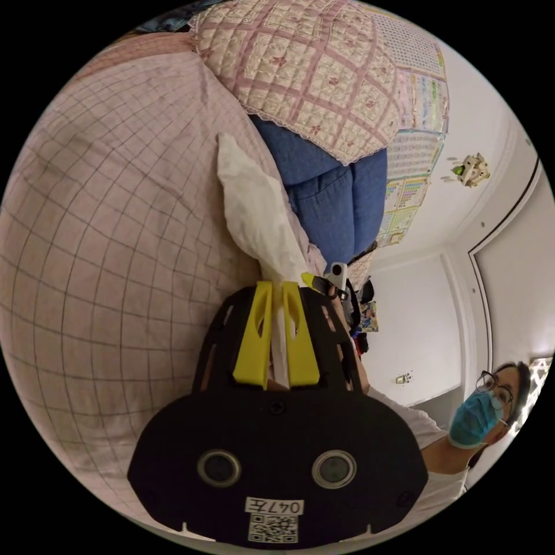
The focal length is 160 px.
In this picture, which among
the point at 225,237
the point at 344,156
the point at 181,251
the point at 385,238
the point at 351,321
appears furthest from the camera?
the point at 385,238

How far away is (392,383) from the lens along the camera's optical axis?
2.82m

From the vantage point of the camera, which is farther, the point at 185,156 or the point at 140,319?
the point at 185,156

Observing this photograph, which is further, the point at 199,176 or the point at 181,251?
the point at 199,176

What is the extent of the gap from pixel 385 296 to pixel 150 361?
425.5 centimetres

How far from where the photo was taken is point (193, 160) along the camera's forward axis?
7.81 inches

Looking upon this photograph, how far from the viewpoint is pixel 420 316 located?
9.426 feet

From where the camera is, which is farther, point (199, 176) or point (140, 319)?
point (199, 176)

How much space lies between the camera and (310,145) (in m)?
0.55

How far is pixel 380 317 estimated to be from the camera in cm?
339.2

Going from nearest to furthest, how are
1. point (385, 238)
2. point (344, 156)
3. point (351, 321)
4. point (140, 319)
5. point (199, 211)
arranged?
point (140, 319), point (199, 211), point (344, 156), point (351, 321), point (385, 238)

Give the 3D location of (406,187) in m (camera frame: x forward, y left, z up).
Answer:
(1.528, -1.659, 1.274)

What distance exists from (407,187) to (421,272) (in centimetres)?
252.7

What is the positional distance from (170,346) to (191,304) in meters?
0.06

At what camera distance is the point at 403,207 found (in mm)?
1903

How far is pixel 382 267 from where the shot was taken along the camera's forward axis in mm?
3591

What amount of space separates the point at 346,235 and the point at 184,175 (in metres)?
1.45

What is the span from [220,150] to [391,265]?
4322 millimetres

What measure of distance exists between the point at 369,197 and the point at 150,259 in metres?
1.43

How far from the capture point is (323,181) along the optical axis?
2.762ft

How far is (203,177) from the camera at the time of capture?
222 millimetres

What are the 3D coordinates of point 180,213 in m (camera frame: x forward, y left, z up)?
(0.176, 0.130, 0.091)

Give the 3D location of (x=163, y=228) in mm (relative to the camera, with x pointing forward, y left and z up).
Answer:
(152, 134, 63)
